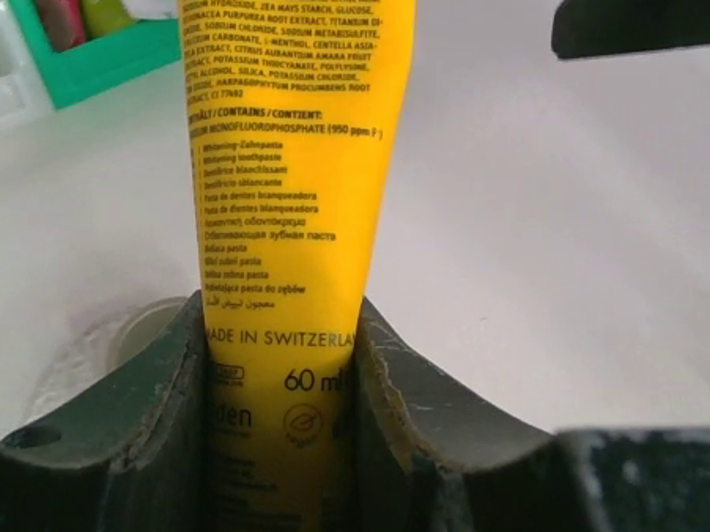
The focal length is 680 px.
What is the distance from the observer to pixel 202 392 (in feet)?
0.346

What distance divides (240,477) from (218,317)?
0.086ft

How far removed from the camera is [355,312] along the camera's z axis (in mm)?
113

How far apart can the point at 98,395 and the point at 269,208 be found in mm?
40

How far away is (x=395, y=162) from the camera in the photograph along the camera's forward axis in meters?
0.437

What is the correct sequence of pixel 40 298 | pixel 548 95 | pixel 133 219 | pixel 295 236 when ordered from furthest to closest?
pixel 548 95
pixel 133 219
pixel 40 298
pixel 295 236

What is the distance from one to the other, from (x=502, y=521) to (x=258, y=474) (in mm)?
74

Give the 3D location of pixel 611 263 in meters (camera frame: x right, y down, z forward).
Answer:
(0.158, -0.002, 0.437)

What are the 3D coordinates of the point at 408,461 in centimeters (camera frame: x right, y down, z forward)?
(0.5, 1.8, 6.3)

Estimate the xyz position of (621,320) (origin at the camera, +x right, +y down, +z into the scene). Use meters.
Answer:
(0.156, 0.031, 0.420)

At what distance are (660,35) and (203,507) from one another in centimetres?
16.3

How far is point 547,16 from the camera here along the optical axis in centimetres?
53.4

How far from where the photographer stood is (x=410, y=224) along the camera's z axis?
16.48 inches

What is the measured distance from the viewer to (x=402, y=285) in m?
0.399

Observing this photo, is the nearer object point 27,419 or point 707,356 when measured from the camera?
point 27,419

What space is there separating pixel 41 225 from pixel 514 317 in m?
0.276

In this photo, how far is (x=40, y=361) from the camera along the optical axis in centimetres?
33.4

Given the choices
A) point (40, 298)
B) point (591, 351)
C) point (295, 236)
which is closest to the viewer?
point (295, 236)

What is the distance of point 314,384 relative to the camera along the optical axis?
111 mm

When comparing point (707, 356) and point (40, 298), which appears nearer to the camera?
point (40, 298)

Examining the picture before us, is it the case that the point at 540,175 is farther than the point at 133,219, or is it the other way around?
the point at 540,175

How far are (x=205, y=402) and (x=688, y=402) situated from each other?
37.6cm

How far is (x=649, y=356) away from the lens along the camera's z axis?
0.413 meters
